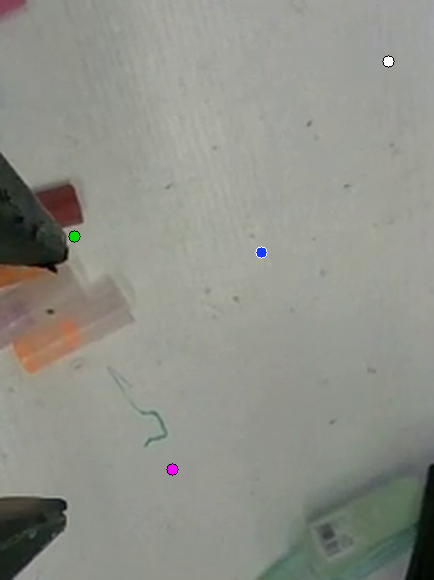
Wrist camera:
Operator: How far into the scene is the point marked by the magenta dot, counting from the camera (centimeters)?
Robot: approximately 30 centimetres
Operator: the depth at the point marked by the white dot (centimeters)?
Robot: approximately 27 centimetres
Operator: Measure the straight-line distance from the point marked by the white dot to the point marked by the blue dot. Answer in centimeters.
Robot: approximately 7 centimetres
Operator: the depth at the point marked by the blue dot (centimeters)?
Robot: approximately 28 centimetres
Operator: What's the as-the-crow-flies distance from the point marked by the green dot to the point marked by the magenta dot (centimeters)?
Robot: approximately 9 centimetres
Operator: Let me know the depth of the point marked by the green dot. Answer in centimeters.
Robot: approximately 27 centimetres
